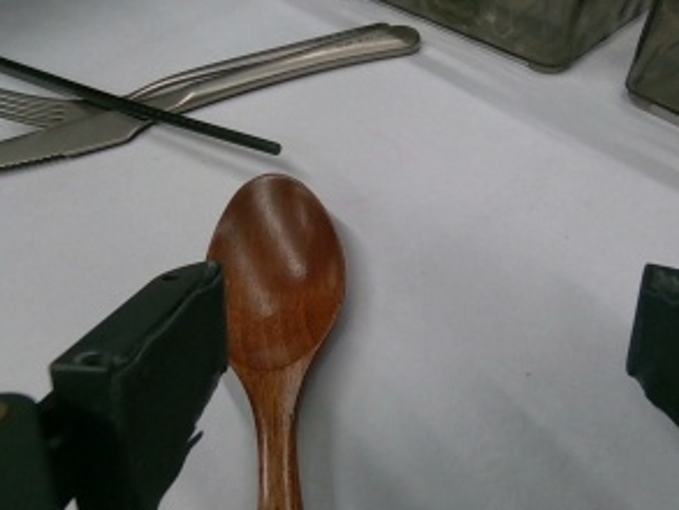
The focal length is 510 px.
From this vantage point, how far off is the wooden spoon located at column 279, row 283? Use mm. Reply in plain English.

The depth of the wooden spoon located at column 279, row 283 is 140 mm.

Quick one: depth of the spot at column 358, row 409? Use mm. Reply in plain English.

The range from the camera to the spot at column 358, row 409 is 130 mm.

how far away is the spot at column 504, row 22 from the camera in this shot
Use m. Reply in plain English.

In this image, the depth of the spot at column 504, row 22 is roughly 0.208 m.

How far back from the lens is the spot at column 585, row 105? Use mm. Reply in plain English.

In this image, the depth of the spot at column 585, row 105 is roughly 190 mm.

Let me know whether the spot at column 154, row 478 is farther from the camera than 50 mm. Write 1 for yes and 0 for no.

1

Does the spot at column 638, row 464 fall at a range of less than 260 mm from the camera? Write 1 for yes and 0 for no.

1

